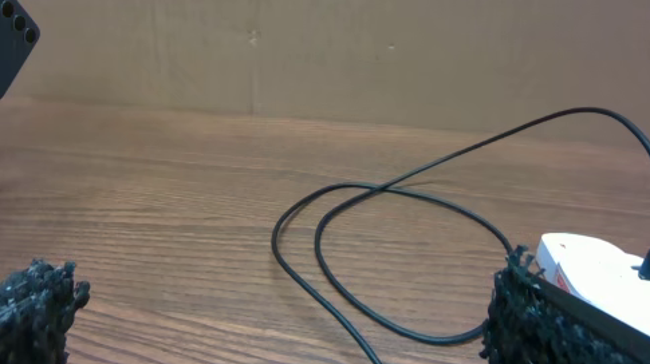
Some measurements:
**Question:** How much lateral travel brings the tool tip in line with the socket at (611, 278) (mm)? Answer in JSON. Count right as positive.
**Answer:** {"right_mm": 207}

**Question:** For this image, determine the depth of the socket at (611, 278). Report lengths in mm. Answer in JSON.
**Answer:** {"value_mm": 275}

